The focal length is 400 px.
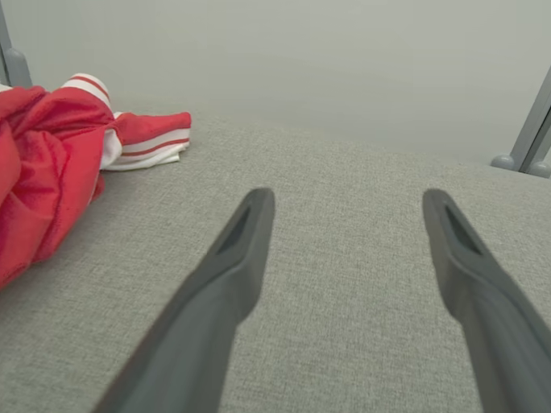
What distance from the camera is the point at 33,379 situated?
0.21 m

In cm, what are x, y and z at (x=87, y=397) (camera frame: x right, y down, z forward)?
(-8.3, 8.6, 20.5)

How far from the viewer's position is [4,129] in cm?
25.0

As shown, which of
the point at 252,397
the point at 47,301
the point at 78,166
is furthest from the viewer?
the point at 78,166

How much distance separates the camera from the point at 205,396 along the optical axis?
75 mm

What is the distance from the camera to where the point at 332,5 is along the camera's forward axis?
23.09 inches

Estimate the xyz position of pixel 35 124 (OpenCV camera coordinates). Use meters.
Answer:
(-0.152, -0.054, 0.284)

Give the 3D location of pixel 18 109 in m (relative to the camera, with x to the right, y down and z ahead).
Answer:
(-0.155, -0.061, 0.272)

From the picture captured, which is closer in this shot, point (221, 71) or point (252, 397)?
point (252, 397)

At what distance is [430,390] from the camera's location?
0.20 m

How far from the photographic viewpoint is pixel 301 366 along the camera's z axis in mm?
210

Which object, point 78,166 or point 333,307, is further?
point 78,166

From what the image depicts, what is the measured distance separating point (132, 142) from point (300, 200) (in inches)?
5.27

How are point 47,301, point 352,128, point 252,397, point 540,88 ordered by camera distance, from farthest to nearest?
point 352,128
point 540,88
point 47,301
point 252,397

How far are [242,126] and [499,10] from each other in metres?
0.42

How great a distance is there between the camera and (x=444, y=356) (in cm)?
21.0

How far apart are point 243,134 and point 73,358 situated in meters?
0.25

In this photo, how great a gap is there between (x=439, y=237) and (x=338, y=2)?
0.59 metres

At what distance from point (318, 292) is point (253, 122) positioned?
245 millimetres

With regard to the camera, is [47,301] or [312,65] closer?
[47,301]

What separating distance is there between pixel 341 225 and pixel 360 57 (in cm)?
42.8

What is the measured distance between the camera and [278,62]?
675 mm

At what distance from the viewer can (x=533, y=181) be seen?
1.197 ft
